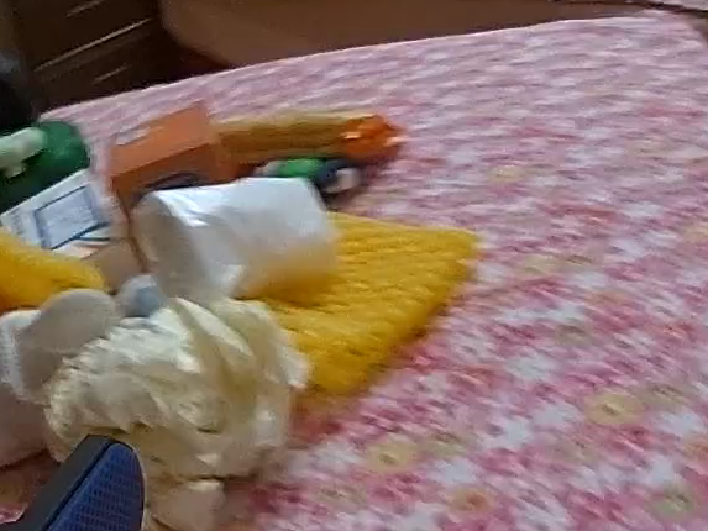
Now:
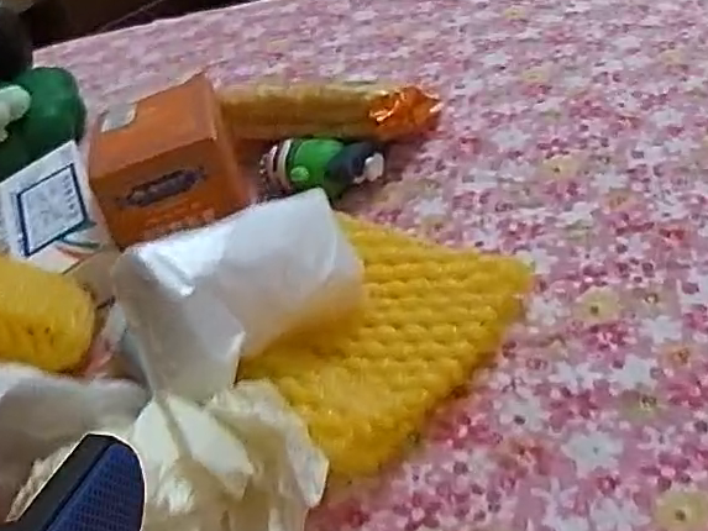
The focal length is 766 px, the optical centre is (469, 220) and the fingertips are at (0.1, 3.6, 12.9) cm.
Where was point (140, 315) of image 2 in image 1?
[156, 248]
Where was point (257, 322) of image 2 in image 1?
[250, 261]
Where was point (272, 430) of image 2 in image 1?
[264, 325]
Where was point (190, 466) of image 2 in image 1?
[197, 340]
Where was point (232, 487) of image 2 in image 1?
[231, 361]
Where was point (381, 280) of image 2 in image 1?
[351, 252]
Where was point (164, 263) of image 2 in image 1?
[178, 203]
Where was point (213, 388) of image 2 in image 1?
[215, 297]
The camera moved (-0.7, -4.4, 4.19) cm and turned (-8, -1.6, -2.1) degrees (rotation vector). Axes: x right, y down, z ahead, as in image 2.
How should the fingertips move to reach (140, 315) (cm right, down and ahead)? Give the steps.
Same point in image 1: (156, 248)
Lens distortion: large, but it has little effect on this depth
Corrected for the turn = (156, 248) rotated by (8, 1.6, 2.1) degrees = (180, 130)
Disparity in y = 130 - 315 = -185 px
Pixels from centre = 130 - 220 = -90 px
Depth = (focal length * move down - pixels from centre * move ahead) / disparity = (766 * (-4.4) - (-90) * 4.19) / (-185) = (-3370.4 - (-377.1)) / (-185) = -2993.3 / (-185) = 16.2 cm
Right of the camera ~ -7.5 cm
Down from the camera ~ 2.2 cm
From the fingertips = (right, down, depth) - fingertips = (-7.5, 2.2, 16.2) - (0.1, 3.6, 12.9) = (-7.6, -1.4, 3.3) cm
Would closing now pinch that exact spot? no
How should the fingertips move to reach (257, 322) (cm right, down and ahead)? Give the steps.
Same point in image 1: (250, 261)
Lens distortion: small
Corrected for the turn = (250, 261) rotated by (8, 1.6, 2.1) degrees = (273, 146)
Disparity in y = 146 - 322 = -176 px
Pixels from centre = 146 - 220 = -74 px
Depth = (focal length * move down - pixels from centre * move ahead) / disparity = (766 * (-4.4) - (-74) * 4.19) / (-176) = (-3370.4 - (-310.06)) / (-176) = -3060.34 / (-176) = 17.4 cm
Right of the camera ~ -5.0 cm
Down from the camera ~ 2.4 cm
From the fingertips = (right, down, depth) - fingertips = (-5.0, 2.4, 17.4) - (0.1, 3.6, 12.9) = (-5.1, -1.2, 4.5) cm
Would closing now pinch that exact spot? no
